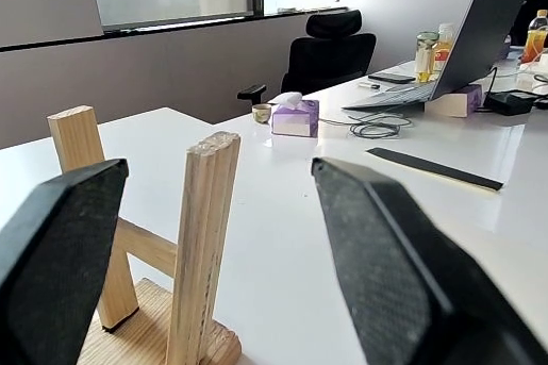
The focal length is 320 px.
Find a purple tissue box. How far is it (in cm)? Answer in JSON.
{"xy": [291, 122], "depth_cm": 78.5}
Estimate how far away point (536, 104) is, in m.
0.82
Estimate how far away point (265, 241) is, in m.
0.44
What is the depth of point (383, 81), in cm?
115.6
